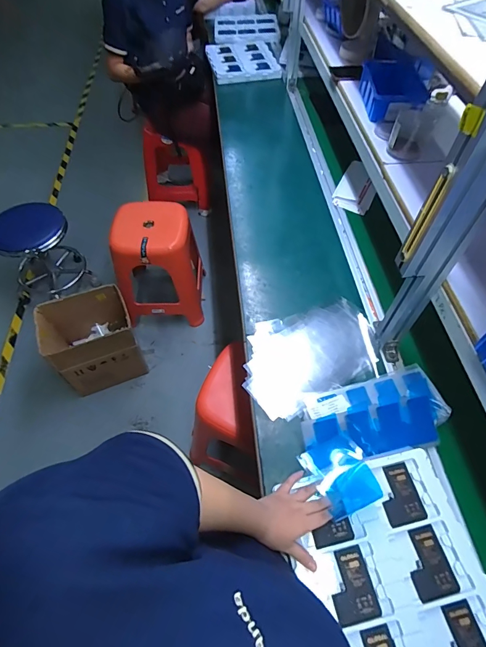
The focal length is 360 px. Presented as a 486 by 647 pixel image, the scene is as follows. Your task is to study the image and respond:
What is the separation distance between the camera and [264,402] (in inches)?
48.87

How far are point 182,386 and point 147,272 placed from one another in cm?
63.0

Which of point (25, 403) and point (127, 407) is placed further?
point (127, 407)

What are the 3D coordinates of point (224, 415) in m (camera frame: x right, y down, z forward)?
(-0.050, 0.252, 0.974)

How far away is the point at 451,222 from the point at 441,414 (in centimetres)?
36.8

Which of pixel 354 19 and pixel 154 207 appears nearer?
pixel 354 19

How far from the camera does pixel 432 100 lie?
0.889 meters

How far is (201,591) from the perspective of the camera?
0.609ft

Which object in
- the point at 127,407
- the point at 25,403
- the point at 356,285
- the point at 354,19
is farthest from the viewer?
the point at 127,407

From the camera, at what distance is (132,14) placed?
1.354m

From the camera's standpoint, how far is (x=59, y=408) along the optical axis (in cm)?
133.4

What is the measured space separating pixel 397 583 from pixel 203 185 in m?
1.826

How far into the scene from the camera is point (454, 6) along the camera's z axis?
0.581 metres

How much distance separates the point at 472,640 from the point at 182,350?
1.268 m

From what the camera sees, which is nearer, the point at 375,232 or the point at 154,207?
the point at 375,232

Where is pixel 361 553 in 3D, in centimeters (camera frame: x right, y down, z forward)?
(18.6, 36.3, 56.1)

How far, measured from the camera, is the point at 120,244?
1.321m

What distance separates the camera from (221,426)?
3.175ft

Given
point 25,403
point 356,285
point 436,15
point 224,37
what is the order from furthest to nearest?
point 224,37, point 25,403, point 356,285, point 436,15

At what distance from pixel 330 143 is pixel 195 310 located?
2.778ft

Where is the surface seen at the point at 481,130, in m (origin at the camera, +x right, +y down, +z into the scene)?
(0.263, -0.213, 0.394)

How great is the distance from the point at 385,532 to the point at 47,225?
153.6 cm

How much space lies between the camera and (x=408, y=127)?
762 millimetres
